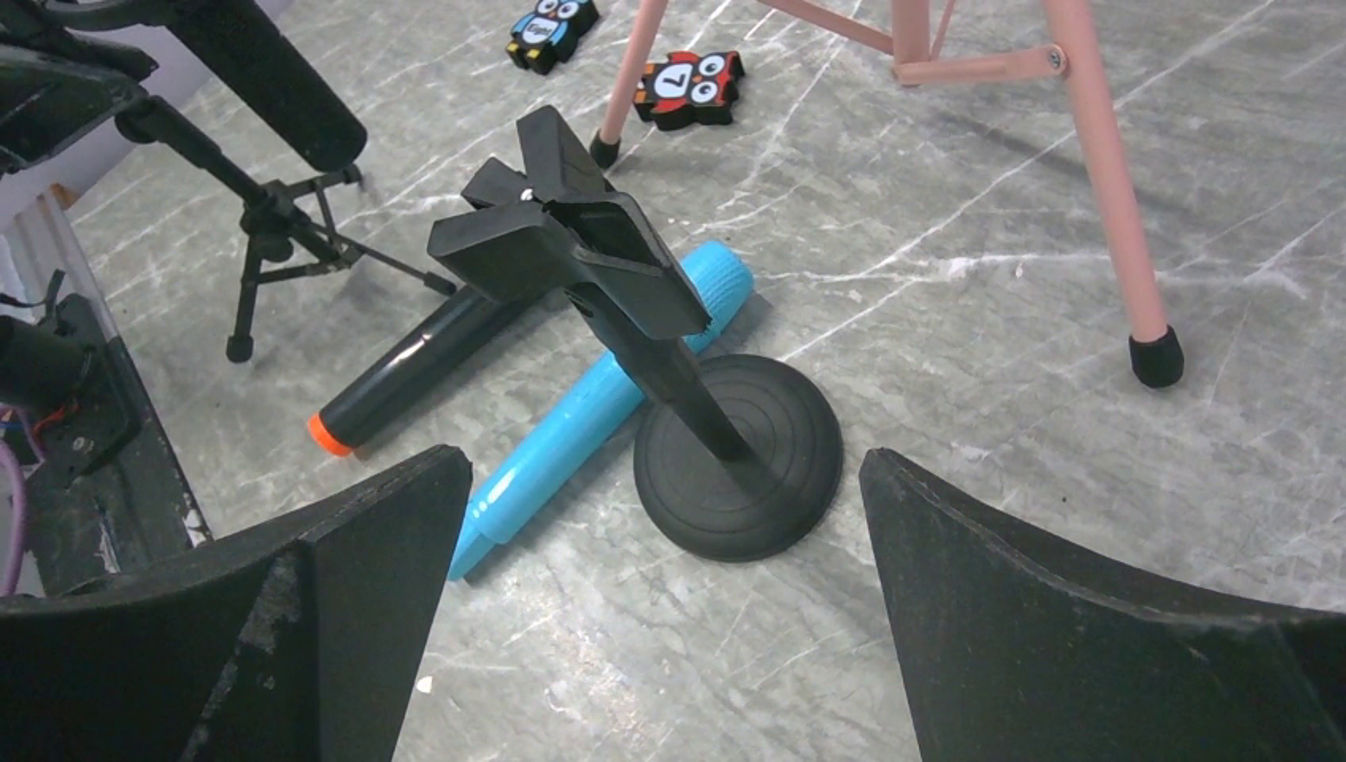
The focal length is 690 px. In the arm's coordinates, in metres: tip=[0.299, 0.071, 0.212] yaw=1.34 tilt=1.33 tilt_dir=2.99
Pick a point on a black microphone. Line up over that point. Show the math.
Black microphone: at (278, 88)
Where the gripper would land: (807, 596)
Gap right in the picture ≈ -0.220 m
Gap up in the picture ≈ 0.231 m
Picture right, in the arm's axes = (cos(yaw), sin(yaw)) = (cos(1.34), sin(1.34)) = (0.229, 0.973)
Picture up, in the arm's axes = (-sin(yaw), cos(yaw)) = (-0.973, 0.229)
Move = gap right × picture right + gap up × picture up = -0.220 × (0.229, 0.973) + 0.231 × (-0.973, 0.229) = (-0.275, -0.161) m
Goal = tip + move = (0.299, 0.071) + (-0.275, -0.161) = (0.024, -0.090) m
Length of the move = √((-0.275)² + (-0.161)²) = 0.319 m
Lined up before moving (within 0.02 m)? 0.319 ≥ 0.02, so no
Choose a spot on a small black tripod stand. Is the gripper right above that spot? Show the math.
Small black tripod stand: at (278, 226)
Where the gripper would land: (807, 596)
Gap right in the picture ≈ -0.313 m
Gap up in the picture ≈ 0.235 m
Picture right, in the arm's axes = (cos(yaw), sin(yaw)) = (cos(1.34), sin(1.34)) = (0.229, 0.973)
Picture up, in the arm's axes = (-sin(yaw), cos(yaw)) = (-0.973, 0.229)
Move = gap right × picture right + gap up × picture up = -0.313 × (0.229, 0.973) + 0.235 × (-0.973, 0.229) = (-0.300, -0.251) m
Goal = tip + move = (0.299, 0.071) + (-0.300, -0.251) = (-0.001, -0.180) m
Length of the move = √((-0.300)² + (-0.251)²) = 0.391 m
Lined up (within 0.02 m)? 0.391 ≥ 0.02, so no
